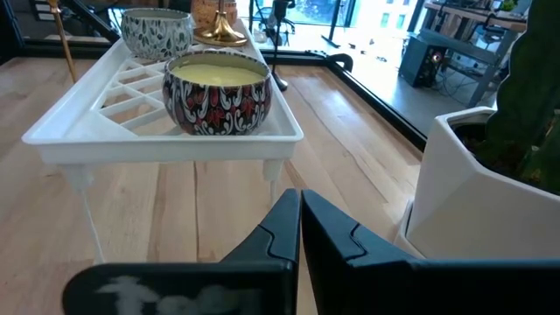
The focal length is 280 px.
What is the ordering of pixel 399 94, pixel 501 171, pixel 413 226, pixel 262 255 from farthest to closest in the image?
pixel 399 94, pixel 413 226, pixel 501 171, pixel 262 255

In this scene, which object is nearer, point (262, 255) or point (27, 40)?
point (262, 255)

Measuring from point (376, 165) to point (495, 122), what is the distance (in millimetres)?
203

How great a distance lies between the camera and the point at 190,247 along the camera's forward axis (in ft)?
0.900

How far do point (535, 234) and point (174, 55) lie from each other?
0.999ft

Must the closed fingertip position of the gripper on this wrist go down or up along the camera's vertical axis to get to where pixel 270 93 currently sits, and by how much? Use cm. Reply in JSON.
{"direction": "up", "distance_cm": 5.6}

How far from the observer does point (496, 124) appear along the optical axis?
0.227m

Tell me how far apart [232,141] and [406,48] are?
3.906 m

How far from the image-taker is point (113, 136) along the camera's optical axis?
0.446ft

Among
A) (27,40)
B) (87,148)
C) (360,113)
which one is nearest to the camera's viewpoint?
(87,148)

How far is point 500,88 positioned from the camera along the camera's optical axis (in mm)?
221

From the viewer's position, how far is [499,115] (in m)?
0.224

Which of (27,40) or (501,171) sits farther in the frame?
(27,40)

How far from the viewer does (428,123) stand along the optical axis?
8.437ft

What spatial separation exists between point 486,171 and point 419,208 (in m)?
0.087

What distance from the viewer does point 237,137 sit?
14.9 centimetres

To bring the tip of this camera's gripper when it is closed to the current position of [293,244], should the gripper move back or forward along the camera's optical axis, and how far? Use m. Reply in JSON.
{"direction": "back", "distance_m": 0.043}

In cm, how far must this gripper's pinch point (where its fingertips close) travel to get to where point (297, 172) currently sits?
28.0

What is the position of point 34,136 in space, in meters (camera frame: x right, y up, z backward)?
(-0.110, 0.009, -0.128)

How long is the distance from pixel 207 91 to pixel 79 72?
1.929ft

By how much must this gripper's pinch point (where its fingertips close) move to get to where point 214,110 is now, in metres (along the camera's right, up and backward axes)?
(-0.043, 0.042, -0.036)

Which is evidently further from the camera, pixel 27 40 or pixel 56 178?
pixel 27 40

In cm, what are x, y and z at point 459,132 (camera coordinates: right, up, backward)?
(16.4, 2.2, -25.8)

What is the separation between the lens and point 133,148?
5.44 inches

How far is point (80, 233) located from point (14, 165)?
0.498 feet

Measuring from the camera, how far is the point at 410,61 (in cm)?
341.8

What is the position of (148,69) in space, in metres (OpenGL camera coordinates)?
(-0.107, 0.072, -0.235)
